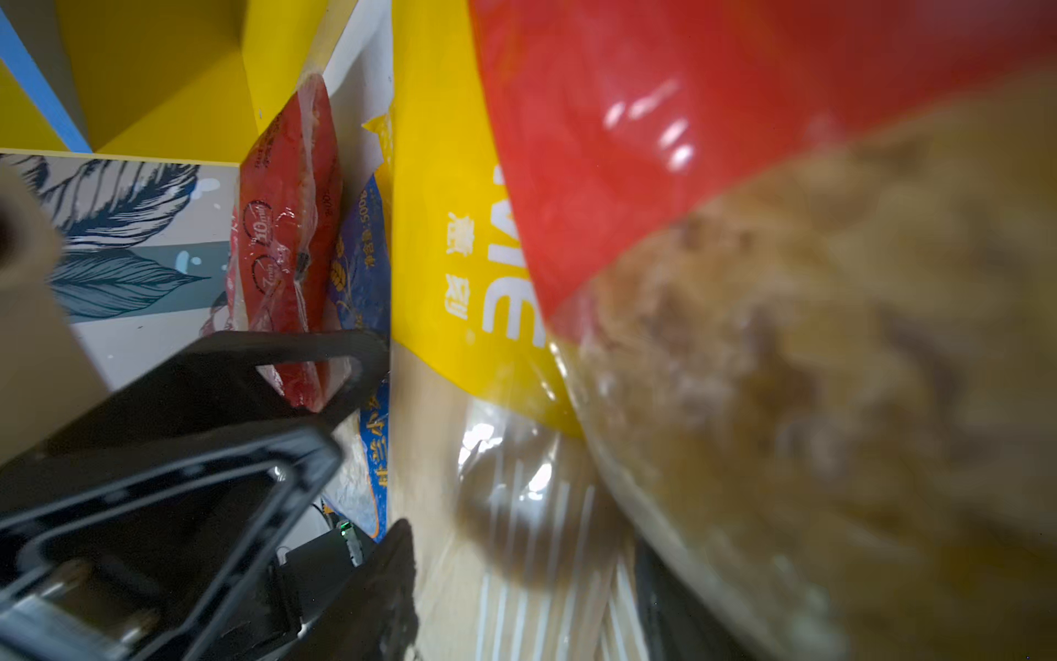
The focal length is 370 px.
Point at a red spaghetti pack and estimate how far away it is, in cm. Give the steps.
Pixel: (284, 226)
Edge pixels: (238, 198), (337, 207)
Size in pixels = sqrt((337 - 238)^2 + (207 - 198)^2) = 99 px
Real size: about 5.1 cm
Distance = focal length * real size / size in pixels = 370 * 5.1 / 99 = 19.1 cm
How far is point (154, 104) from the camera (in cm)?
33.5
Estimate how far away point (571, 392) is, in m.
0.074
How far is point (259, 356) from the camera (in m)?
0.148
